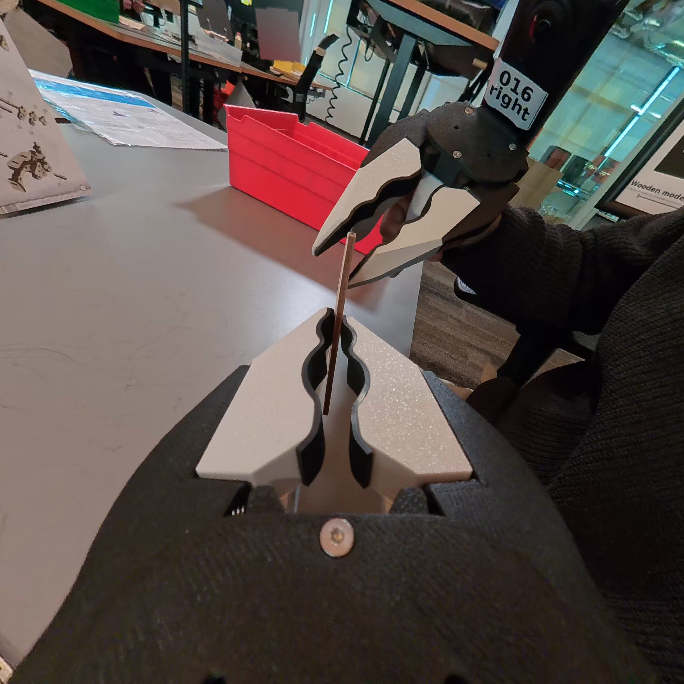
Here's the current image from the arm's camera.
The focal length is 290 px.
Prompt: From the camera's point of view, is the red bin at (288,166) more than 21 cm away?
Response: yes

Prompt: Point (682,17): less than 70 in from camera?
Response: no

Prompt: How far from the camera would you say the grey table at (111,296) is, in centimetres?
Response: Close to 23.0 cm.

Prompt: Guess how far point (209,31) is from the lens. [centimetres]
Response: It's about 266.3 cm away.

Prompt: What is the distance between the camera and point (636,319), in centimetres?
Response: It's roughly 22.6 cm from the lens.

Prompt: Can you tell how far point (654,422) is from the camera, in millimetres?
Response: It's 188 mm away.

